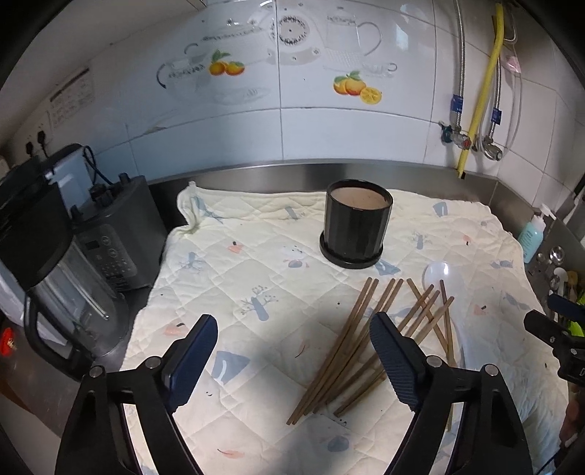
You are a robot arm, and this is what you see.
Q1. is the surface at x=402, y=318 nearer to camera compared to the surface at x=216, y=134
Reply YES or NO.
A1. YES.

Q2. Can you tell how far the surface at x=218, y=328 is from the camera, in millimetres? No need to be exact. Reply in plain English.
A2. About 280 mm from the camera.

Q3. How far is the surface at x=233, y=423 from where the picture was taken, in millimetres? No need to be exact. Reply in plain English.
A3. The camera is 189 mm from the surface at x=233, y=423.

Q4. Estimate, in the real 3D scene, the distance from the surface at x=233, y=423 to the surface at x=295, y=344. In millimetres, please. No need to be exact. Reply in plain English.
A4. Somewhere around 125 mm.

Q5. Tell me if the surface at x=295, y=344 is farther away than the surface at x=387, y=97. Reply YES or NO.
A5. NO.

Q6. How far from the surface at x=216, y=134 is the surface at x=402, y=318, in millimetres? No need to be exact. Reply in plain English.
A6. About 450 mm apart.

